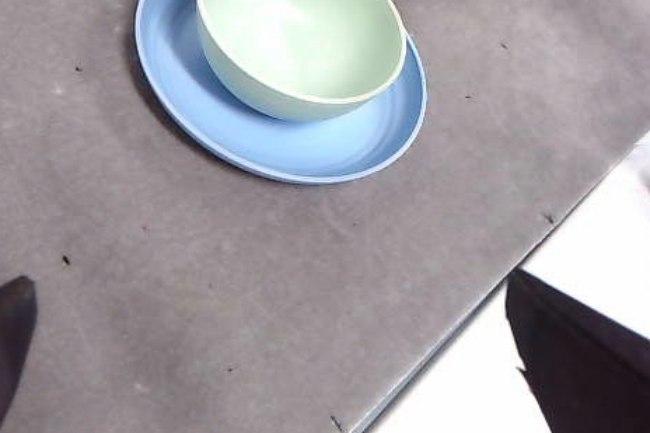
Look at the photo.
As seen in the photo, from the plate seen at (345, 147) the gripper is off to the left.
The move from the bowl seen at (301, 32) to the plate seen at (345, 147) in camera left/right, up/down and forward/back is 3 cm to the right, 8 cm down and 5 cm back.
